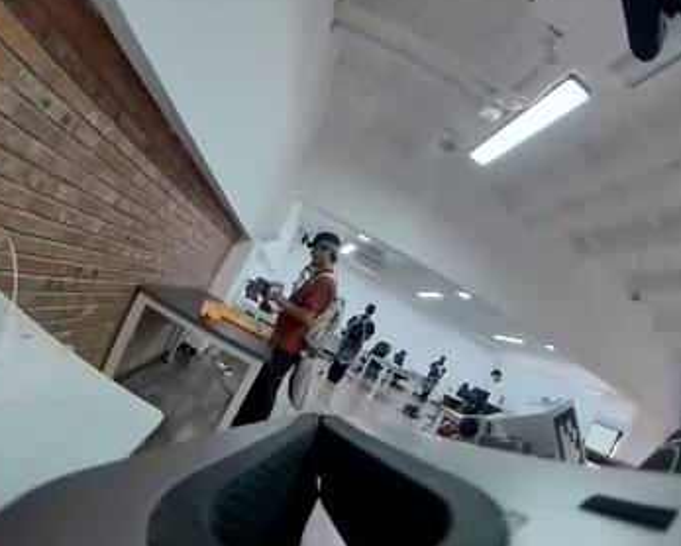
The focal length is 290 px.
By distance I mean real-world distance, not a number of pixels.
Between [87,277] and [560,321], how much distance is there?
528.4 cm

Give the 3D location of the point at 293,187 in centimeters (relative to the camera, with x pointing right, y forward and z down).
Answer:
(-54.9, 338.3, -101.1)

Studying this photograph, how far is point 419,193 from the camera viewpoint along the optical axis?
3541 mm

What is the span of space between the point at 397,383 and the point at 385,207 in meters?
3.902

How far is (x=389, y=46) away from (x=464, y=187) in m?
2.323

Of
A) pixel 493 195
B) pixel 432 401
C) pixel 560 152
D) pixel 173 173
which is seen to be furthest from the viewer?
pixel 432 401

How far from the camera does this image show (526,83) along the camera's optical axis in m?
1.574

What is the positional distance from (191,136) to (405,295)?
5102mm

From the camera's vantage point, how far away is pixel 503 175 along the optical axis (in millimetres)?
3277

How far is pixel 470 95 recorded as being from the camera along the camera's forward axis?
1778mm

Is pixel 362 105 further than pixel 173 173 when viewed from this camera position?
Yes

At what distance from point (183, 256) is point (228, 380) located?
161.5 cm

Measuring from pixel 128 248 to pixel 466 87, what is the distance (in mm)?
2208

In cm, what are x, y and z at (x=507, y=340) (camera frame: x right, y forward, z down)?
(324.0, 533.5, 130.8)

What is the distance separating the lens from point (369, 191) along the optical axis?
3.478m

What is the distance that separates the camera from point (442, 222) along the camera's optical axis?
3.609m

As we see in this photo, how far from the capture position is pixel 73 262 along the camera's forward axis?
2.675ft

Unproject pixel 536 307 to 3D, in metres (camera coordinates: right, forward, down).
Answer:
(2.819, 3.873, 0.492)

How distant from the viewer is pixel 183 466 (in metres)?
0.066

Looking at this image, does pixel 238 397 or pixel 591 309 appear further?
pixel 591 309

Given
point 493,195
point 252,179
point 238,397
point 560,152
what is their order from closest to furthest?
point 238,397
point 252,179
point 560,152
point 493,195

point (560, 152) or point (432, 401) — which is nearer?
point (560, 152)

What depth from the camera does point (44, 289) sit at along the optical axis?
71.0 centimetres
